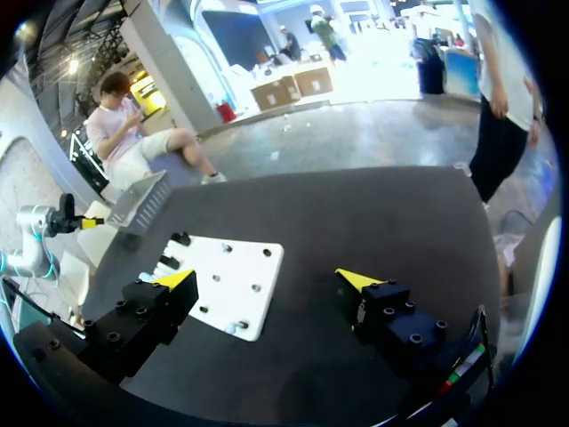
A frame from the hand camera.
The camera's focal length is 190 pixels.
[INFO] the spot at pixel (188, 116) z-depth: 295.1 cm
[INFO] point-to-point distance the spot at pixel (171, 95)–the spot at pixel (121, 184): 270.1 cm
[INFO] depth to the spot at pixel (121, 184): 83.4 cm
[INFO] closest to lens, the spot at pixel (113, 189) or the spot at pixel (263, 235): The spot at pixel (263, 235)
